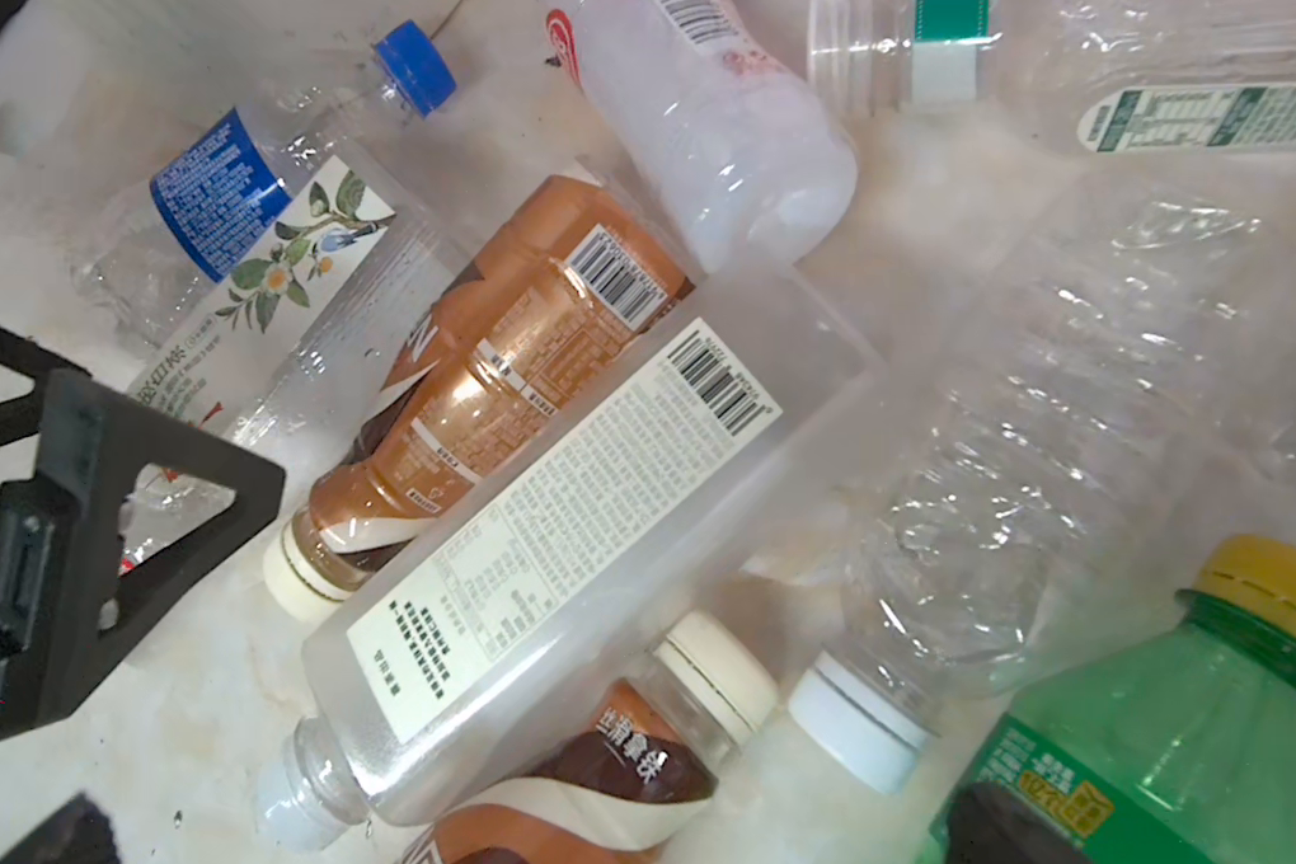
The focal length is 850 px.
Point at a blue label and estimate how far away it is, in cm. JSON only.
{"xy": [221, 192], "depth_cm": 30.4}
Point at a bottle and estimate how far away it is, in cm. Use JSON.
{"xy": [737, 150], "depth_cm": 23.8}
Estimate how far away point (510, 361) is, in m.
0.245
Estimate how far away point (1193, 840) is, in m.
0.160
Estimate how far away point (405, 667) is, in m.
0.224
